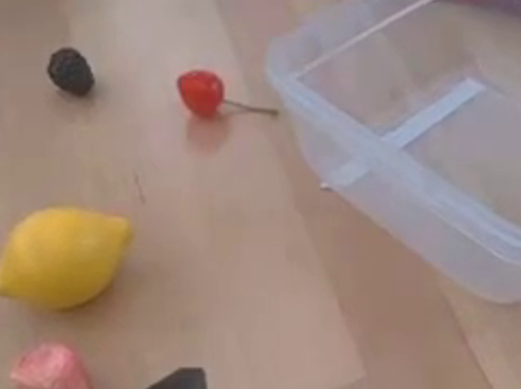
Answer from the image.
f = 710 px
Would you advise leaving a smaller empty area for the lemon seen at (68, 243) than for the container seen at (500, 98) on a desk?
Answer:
yes
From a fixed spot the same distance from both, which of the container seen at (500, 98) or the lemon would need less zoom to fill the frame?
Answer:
the container
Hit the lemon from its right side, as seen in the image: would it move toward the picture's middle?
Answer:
no
